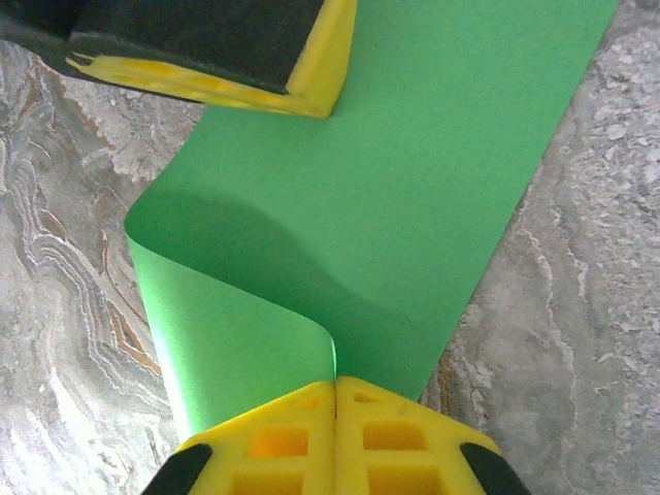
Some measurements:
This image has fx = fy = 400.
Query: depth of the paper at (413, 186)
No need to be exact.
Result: 11 cm
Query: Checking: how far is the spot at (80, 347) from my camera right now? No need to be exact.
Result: 14 cm
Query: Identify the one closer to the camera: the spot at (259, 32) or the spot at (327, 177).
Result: the spot at (259, 32)
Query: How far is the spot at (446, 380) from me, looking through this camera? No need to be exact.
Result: 10 cm
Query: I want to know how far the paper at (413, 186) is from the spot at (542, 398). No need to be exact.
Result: 6 cm
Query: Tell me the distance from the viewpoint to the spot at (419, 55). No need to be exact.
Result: 11 cm
